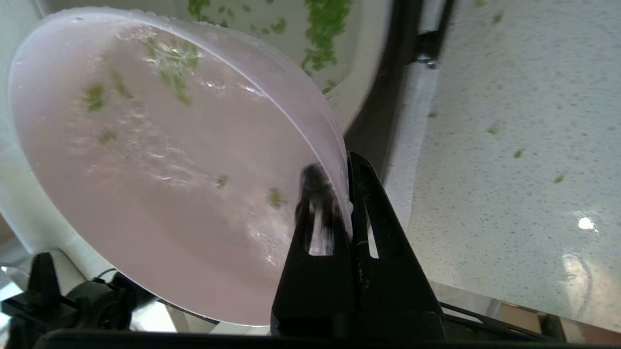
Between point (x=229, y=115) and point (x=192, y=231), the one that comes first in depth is point (x=229, y=115).
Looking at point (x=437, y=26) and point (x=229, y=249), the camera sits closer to point (x=229, y=249).
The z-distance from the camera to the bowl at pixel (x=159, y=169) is 179 mm.
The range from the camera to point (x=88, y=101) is 145 mm.
